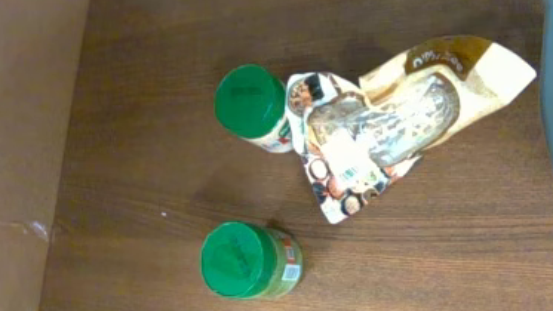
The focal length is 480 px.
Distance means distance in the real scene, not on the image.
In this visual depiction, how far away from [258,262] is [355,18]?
0.910 feet

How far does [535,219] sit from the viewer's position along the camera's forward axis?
382 mm

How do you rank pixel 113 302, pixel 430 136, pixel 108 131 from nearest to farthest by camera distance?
pixel 430 136
pixel 113 302
pixel 108 131

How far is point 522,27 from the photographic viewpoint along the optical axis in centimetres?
42.5

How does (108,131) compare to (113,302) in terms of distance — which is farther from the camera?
(108,131)

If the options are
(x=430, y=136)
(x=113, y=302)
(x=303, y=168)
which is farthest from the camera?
(x=113, y=302)

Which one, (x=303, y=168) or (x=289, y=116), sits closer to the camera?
(x=289, y=116)

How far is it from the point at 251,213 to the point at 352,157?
0.138 meters

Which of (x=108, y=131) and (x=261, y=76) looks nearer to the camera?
(x=261, y=76)

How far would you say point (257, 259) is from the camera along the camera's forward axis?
40.6 cm

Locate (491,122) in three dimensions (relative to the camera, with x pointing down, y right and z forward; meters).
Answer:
(-0.030, 0.192, 0.419)

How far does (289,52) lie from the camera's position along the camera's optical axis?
1.784 feet

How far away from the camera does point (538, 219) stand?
38.1 cm

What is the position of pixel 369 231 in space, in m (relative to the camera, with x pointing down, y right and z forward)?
(0.072, 0.089, 0.449)

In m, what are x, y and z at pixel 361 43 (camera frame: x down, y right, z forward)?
(-0.116, 0.089, 0.503)

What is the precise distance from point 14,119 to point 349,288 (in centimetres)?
46.6

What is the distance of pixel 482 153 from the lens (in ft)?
1.365

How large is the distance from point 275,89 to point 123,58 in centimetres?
31.6

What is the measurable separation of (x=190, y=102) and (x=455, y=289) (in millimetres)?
371

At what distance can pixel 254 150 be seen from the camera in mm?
535

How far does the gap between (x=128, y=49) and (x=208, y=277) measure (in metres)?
0.382

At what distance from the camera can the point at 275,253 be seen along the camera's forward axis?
0.419 meters

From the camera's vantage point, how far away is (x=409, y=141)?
0.428 meters
